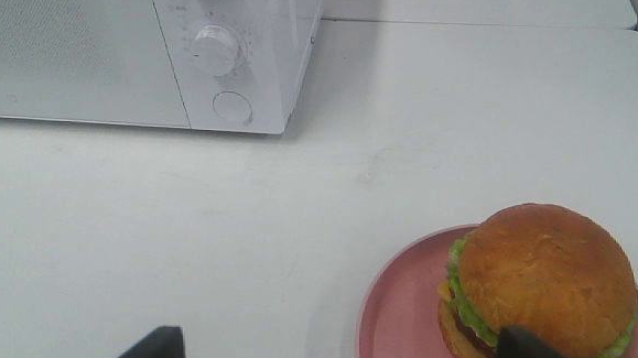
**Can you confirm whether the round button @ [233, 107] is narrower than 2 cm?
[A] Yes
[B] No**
[B] No

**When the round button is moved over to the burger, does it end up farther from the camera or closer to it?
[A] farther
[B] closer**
[B] closer

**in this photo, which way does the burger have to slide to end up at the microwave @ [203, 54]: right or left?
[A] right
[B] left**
[B] left

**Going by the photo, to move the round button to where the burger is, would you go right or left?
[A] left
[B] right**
[B] right

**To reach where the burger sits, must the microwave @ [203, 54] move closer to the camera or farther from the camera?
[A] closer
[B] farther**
[A] closer

